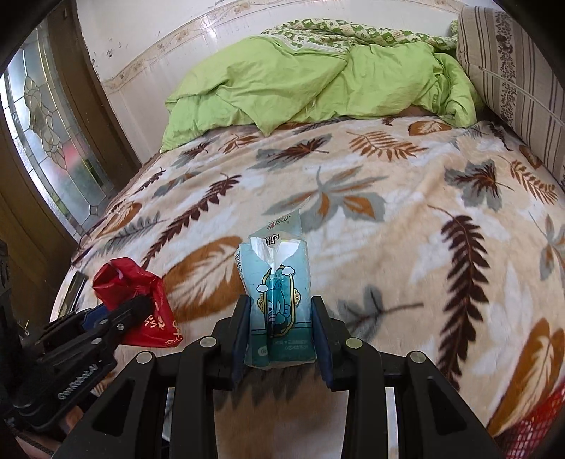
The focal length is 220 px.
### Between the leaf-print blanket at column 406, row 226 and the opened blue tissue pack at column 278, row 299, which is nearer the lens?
The opened blue tissue pack

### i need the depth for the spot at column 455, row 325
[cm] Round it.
12 cm

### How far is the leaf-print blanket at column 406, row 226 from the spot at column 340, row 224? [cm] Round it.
7 cm

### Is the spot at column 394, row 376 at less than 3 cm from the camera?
Nope

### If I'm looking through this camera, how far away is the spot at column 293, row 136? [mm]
453 mm

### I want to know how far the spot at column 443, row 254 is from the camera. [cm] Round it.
16 cm

